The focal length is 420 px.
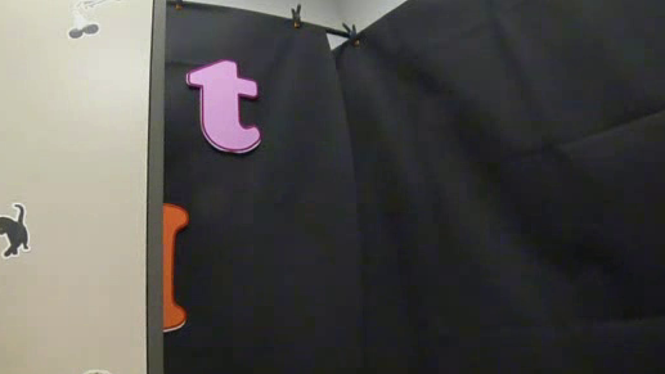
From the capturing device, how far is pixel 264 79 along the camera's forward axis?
110.4 cm

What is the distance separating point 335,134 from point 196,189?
42.8 centimetres

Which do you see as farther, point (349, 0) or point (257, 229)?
point (349, 0)

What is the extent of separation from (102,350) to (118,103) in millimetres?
302

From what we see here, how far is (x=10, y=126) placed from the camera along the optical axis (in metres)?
0.315

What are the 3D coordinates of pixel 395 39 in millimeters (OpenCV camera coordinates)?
(216, -476, 1126)

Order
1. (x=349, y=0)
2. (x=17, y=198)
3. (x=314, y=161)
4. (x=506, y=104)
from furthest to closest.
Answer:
(x=349, y=0), (x=314, y=161), (x=506, y=104), (x=17, y=198)

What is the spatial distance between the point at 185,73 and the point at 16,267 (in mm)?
829

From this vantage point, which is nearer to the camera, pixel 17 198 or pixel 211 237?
pixel 17 198

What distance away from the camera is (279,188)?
1.011 m

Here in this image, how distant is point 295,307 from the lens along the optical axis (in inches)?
36.78

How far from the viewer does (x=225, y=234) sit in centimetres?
91.4

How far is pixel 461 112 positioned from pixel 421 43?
0.266 m

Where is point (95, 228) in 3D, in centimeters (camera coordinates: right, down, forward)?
(-22.9, 4.4, 34.8)

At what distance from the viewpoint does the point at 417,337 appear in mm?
889

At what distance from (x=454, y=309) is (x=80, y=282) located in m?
0.767

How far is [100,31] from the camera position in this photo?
0.401 m

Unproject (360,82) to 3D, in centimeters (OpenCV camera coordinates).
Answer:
(10.3, -35.2, 121.8)

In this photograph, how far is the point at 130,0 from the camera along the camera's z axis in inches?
17.15

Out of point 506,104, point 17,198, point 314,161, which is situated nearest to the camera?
point 17,198

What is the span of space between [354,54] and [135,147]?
1018 millimetres

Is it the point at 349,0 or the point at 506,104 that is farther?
the point at 349,0

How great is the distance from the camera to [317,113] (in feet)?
3.706
